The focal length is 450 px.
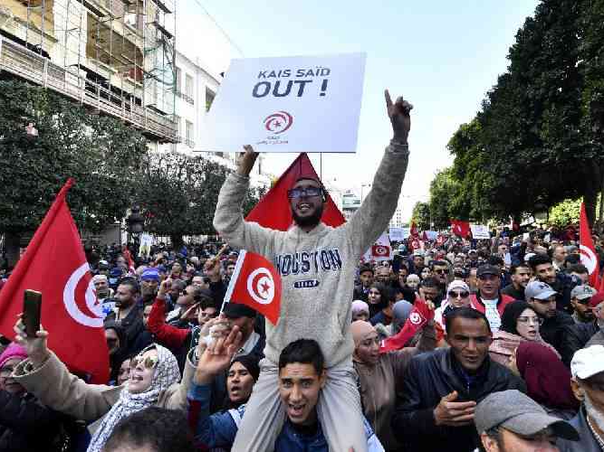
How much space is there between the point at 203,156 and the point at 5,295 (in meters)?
28.9

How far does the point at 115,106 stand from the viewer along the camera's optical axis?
101 ft

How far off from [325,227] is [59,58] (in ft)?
97.3

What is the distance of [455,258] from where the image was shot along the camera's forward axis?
12865mm

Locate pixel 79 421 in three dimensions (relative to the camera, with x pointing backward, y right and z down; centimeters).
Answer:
(-302, -147, 130)

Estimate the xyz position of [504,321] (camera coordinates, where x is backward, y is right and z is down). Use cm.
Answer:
(-389, 178, 84)

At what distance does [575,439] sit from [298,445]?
53.8 inches

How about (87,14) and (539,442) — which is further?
(87,14)

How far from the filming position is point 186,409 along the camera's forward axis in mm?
2446

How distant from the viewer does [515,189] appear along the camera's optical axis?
79.7 ft

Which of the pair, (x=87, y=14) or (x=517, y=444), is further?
(x=87, y=14)

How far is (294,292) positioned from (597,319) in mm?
3136

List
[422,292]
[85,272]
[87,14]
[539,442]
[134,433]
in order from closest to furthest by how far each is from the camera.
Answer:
1. [134,433]
2. [539,442]
3. [85,272]
4. [422,292]
5. [87,14]

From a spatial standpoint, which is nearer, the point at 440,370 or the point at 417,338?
the point at 440,370

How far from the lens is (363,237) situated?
9.02 feet

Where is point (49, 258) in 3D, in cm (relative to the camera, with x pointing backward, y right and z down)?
(-319, -176, 23)

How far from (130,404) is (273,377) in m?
0.87

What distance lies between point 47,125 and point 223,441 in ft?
57.3

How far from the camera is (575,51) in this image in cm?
1873

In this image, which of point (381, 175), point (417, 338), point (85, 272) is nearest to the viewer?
point (381, 175)

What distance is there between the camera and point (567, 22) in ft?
67.6

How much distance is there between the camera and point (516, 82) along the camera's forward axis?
24.0 metres

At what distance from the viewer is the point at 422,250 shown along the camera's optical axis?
48.6ft
